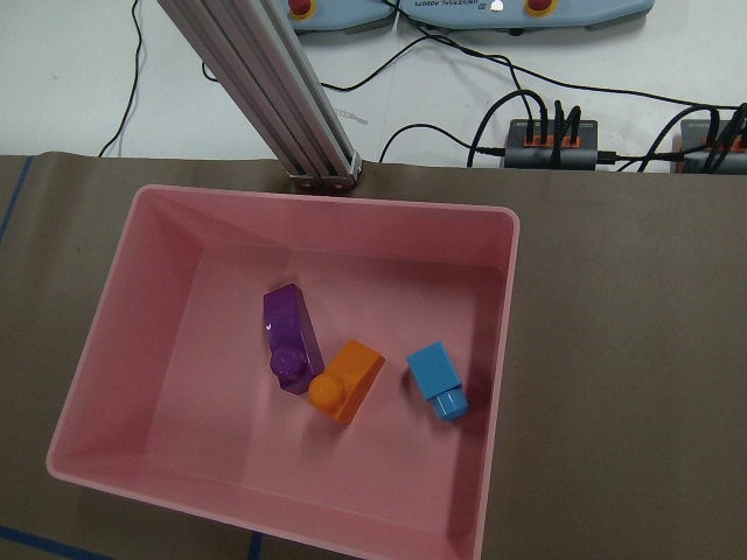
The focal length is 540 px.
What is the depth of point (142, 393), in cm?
48.7
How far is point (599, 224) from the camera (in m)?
0.462
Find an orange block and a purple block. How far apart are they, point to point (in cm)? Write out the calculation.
Orange block: pixel (339, 391), depth: about 41.1 cm
Purple block: pixel (297, 362), depth: about 42.5 cm
Gap across the image: about 3.9 cm
Depth gap = 42.5 - 41.1 = 1.4 cm
Total distance = sqrt(gap across the image^2 + depth gap^2) = sqrt(3.9^2 + 1.4^2) = 4.1 cm
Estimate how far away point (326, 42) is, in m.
0.741
